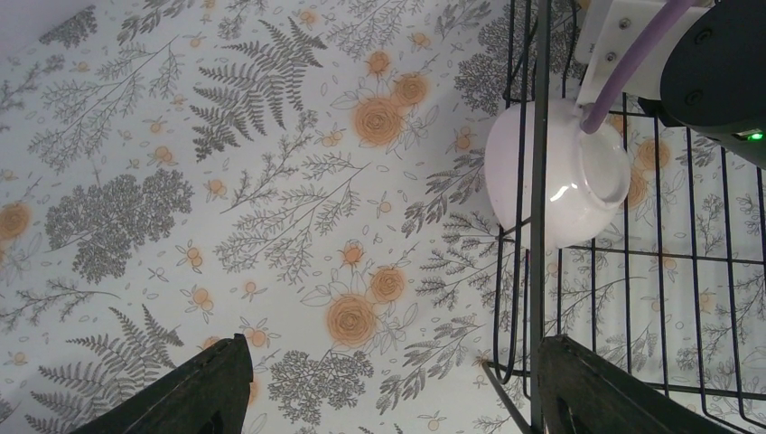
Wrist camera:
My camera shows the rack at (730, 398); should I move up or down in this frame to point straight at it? Down.
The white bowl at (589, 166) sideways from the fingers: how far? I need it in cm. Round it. Just about 12 cm right.
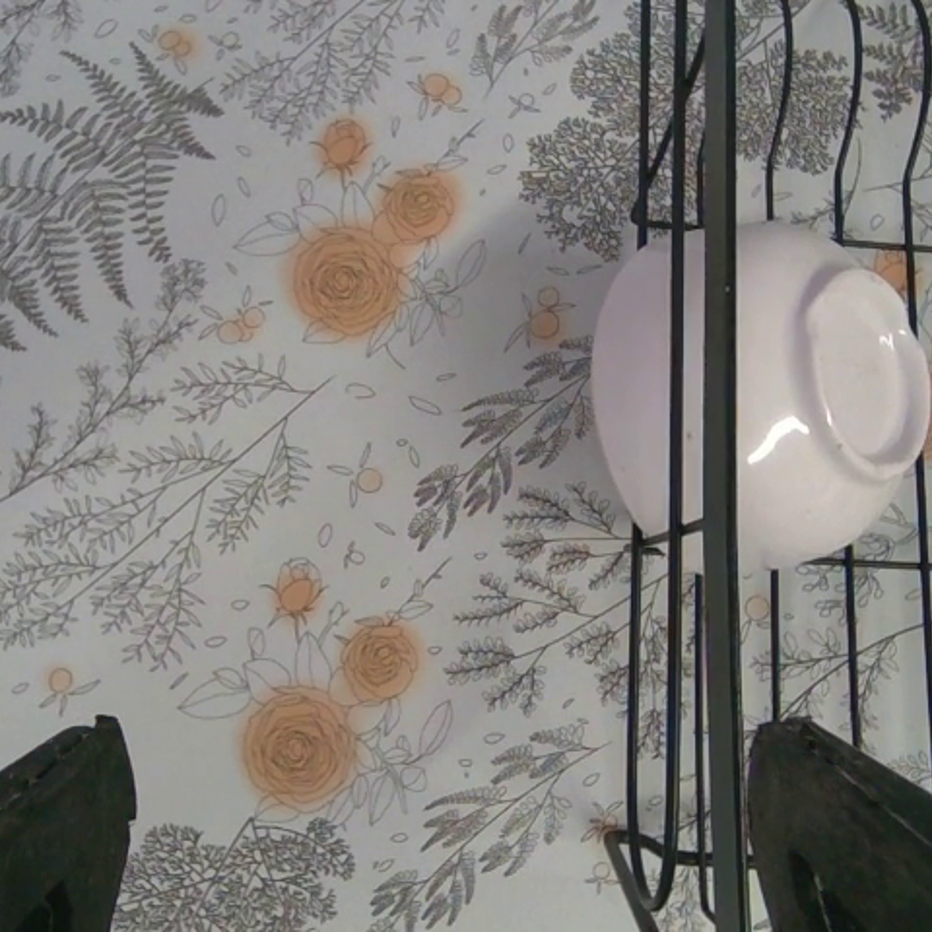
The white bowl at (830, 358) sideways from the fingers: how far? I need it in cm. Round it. Just about 10 cm right.
